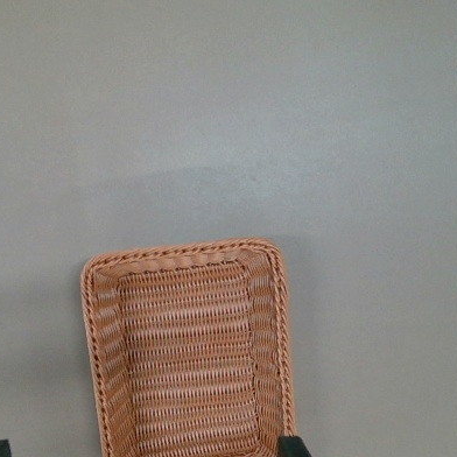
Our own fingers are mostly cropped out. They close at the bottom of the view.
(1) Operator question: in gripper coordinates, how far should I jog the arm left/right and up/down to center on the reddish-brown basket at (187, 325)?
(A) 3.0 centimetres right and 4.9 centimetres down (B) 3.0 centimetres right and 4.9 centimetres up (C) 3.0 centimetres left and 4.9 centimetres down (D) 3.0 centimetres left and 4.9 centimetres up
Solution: (A)
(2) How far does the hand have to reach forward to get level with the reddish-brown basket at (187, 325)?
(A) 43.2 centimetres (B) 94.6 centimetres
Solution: (A)
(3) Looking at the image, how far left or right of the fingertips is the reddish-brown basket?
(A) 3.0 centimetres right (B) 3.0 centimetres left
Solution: (A)
